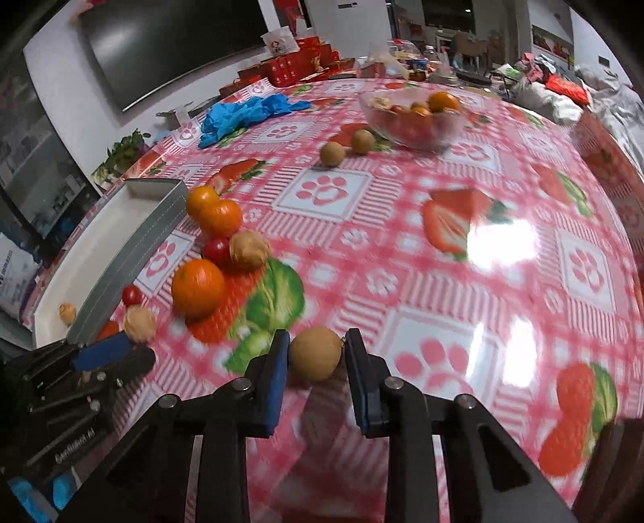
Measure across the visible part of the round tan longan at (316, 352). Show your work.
Physical span: about 2.7 cm
Edge pixels: (316, 326), (316, 382)
Span in pixels = 382 - 326 = 56 px
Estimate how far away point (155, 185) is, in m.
0.26
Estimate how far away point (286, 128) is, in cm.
32.4
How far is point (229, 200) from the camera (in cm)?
18.9
